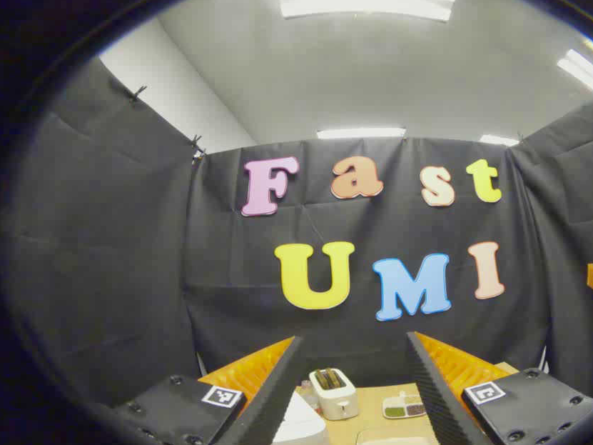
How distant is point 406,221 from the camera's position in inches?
37.23

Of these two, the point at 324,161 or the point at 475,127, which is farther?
the point at 475,127

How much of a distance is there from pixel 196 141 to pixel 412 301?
168.6 centimetres

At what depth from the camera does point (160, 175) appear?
1048 mm

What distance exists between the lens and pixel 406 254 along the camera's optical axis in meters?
0.91

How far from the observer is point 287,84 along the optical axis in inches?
92.14

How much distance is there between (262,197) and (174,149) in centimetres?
66.1

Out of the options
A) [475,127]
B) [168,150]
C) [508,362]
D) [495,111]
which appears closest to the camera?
[508,362]

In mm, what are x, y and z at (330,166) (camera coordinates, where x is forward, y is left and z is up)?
(1149, -168, 331)

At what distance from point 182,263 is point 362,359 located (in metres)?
1.07

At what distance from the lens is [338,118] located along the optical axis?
2.90m

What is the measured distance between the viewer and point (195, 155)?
145.0cm

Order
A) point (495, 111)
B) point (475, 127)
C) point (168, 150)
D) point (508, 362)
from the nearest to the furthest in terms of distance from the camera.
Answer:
point (508, 362)
point (168, 150)
point (495, 111)
point (475, 127)

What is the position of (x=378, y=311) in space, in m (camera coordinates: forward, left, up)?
(0.880, -0.344, -0.444)

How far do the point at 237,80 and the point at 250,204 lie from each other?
7.508 ft

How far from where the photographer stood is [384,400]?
600 mm

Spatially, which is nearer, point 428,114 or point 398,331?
point 398,331

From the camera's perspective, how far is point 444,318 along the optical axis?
0.75 metres

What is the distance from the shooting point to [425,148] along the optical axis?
998 mm

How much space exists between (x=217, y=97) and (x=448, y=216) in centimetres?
310.9

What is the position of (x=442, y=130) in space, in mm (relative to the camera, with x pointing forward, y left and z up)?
(2540, -1982, 1577)

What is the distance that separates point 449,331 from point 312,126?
3.29 m

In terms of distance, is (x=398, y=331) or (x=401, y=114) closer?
(x=398, y=331)
